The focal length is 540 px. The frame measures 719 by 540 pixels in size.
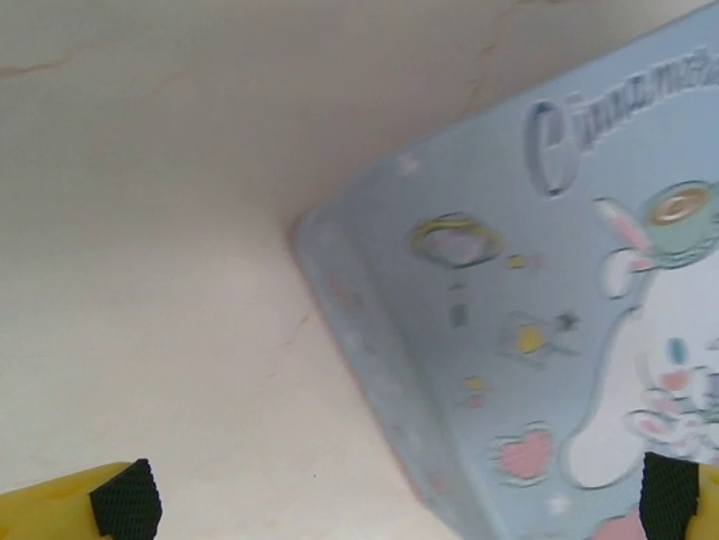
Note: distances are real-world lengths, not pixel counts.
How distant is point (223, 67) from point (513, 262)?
11.9 centimetres

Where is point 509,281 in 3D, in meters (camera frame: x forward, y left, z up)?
(0.126, -0.036, -0.003)

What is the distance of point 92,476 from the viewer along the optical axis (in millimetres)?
86

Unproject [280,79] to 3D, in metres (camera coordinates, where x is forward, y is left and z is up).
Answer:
(0.188, 0.027, 0.066)

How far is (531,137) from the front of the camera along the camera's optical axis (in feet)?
0.43

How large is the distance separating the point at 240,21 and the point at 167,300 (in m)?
0.10

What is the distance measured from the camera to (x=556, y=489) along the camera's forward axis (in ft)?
0.42

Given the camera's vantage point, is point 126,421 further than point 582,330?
Yes

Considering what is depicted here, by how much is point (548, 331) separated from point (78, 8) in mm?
168

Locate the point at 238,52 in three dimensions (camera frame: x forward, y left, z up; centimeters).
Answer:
(18.4, 4.1, 7.3)

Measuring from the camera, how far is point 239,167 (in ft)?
0.60

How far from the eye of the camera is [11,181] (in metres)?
0.16

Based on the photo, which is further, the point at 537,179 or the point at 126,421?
the point at 126,421

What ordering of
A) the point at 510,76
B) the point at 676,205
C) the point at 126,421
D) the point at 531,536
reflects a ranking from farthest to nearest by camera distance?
the point at 510,76
the point at 126,421
the point at 676,205
the point at 531,536

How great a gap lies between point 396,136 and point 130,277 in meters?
0.10

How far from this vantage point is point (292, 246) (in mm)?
187

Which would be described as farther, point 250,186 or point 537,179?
point 250,186

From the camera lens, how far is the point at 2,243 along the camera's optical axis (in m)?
0.16

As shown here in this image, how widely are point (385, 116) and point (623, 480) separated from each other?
0.14 meters

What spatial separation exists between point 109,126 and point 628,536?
192 millimetres

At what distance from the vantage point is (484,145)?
0.13 m

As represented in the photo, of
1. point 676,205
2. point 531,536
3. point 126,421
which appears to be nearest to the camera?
point 531,536

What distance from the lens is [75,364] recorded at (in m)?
0.16
